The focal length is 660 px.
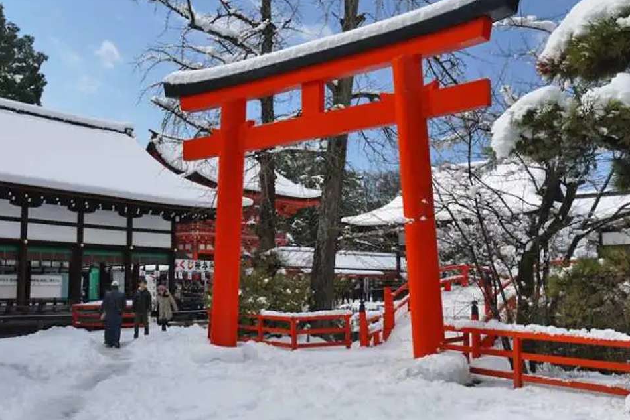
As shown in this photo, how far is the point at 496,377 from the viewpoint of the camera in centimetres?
958

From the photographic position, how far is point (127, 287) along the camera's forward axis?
70.8 ft

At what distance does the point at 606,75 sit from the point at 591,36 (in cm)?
51

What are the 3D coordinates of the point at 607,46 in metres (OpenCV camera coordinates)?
(2.12, -1.18, 4.75)

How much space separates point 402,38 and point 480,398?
17.3 ft

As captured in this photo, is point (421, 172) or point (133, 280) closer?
point (421, 172)

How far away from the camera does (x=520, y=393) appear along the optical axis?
328 inches

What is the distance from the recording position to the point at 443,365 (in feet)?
29.8

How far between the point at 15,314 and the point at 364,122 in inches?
482

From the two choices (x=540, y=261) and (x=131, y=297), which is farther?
(x=131, y=297)

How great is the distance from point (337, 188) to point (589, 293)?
34.7 feet

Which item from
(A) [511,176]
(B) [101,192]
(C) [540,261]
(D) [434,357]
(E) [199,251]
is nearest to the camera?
(D) [434,357]

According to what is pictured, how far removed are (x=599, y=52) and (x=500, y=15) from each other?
15.1 ft

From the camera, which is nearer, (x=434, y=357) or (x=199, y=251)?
(x=434, y=357)

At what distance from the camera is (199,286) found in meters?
28.9

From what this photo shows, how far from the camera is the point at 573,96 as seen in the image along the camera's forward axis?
15.7 ft

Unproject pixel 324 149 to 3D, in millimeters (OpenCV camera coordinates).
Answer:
(237, -1431, 15648)

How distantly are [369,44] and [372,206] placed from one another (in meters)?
30.2

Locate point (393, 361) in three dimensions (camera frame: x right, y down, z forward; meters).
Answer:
(1.29, 2.49, 11.00)

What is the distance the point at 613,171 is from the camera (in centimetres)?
574

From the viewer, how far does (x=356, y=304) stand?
24773 millimetres

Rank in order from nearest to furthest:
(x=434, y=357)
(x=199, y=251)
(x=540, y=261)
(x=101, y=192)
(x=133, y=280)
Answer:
(x=434, y=357)
(x=540, y=261)
(x=101, y=192)
(x=133, y=280)
(x=199, y=251)

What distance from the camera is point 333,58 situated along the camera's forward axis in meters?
10.8
